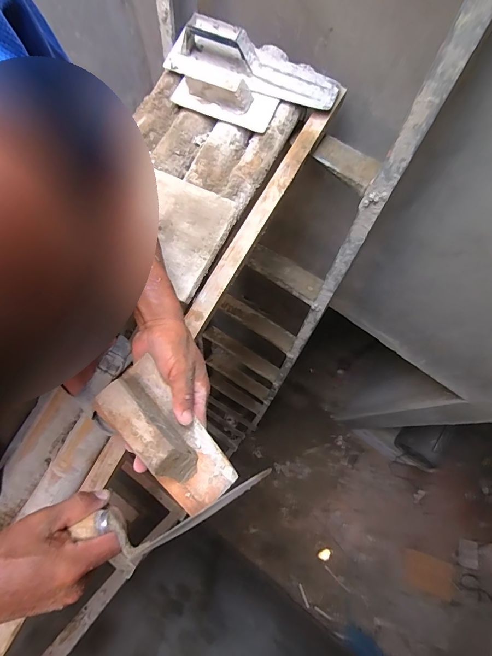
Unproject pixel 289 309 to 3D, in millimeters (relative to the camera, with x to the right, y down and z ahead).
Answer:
(238, -100, 1865)

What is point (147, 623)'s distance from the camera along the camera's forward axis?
4.082 ft

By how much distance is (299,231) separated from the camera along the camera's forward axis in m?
1.101

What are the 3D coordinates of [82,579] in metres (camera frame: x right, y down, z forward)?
(-0.137, 0.210, 0.284)

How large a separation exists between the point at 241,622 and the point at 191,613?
0.496 m

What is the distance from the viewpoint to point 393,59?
554mm

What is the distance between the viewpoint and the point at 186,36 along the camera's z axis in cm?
58.2

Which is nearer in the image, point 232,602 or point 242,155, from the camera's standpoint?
point 242,155

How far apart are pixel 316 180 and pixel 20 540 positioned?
2.985ft

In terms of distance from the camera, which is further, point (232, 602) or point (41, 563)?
point (232, 602)

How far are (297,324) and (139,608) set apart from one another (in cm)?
139.3

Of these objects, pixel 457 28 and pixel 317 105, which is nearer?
pixel 457 28

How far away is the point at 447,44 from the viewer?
1.300 feet

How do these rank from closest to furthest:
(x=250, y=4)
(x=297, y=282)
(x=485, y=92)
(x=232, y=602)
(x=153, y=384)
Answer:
(x=153, y=384) < (x=485, y=92) < (x=250, y=4) < (x=297, y=282) < (x=232, y=602)

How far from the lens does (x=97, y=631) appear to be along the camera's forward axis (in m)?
1.044

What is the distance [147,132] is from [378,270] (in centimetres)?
74.2

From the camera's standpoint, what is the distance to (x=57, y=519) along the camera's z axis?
0.292 meters

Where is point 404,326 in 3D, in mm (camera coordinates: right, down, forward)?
(543, -5, 1168)

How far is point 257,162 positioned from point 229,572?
239.0 centimetres

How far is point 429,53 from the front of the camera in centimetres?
51.7

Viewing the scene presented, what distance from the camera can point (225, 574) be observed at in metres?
2.081

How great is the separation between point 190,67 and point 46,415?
0.629 metres

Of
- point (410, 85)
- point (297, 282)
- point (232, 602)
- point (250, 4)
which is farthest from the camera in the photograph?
point (232, 602)
